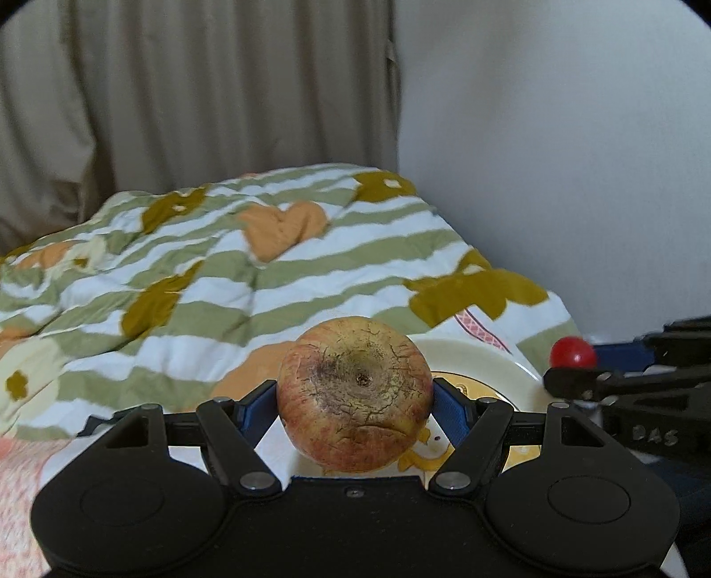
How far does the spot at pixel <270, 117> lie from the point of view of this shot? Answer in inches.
41.0 inches
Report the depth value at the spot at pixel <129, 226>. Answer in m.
0.786 metres
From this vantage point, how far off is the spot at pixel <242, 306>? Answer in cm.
58.2 centimetres
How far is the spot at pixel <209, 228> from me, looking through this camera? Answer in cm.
77.5 centimetres
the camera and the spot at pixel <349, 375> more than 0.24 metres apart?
no
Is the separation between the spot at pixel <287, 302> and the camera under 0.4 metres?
no
